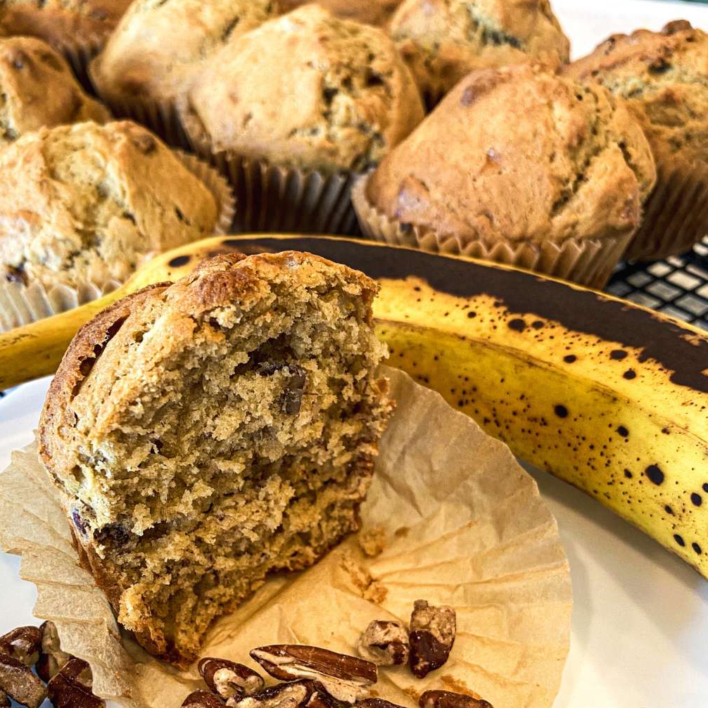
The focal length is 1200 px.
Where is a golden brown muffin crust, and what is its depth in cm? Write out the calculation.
Position in the image: (519, 161)
Endpoints: (371, 177), (650, 153)
Size in pixels = √((650 − 371)² + (177 − 153)²) = 280 px
True size ≈ 6.8 cm
Depth = focal length × true size ÷ size in pixels = 1200 × 6.8 ÷ 280 = 29.1 cm
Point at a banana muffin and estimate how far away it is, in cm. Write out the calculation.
Position in the image: (215, 435)
Endpoints: (113, 607), (323, 259)
Size in pixels = √((323 − 113)² + (607 − 259)²) = 406 px
True size ≈ 7.4 cm
Depth = focal length × true size ÷ size in pixels = 1200 × 7.4 ÷ 406 = 21.9 cm
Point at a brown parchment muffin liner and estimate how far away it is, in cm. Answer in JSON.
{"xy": [58, 295], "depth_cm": 29.3}
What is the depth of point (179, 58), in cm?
35.5
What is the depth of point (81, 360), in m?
0.212
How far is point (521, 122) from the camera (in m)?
0.289
